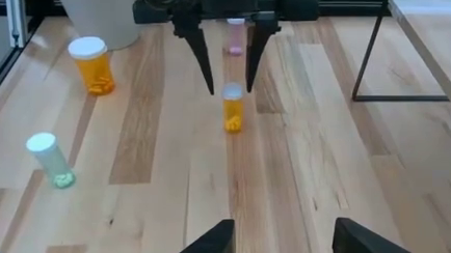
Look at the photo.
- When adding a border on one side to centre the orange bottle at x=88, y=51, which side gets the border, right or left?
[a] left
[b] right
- [a] left
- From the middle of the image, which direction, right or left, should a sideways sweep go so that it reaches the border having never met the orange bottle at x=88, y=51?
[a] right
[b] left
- [a] right
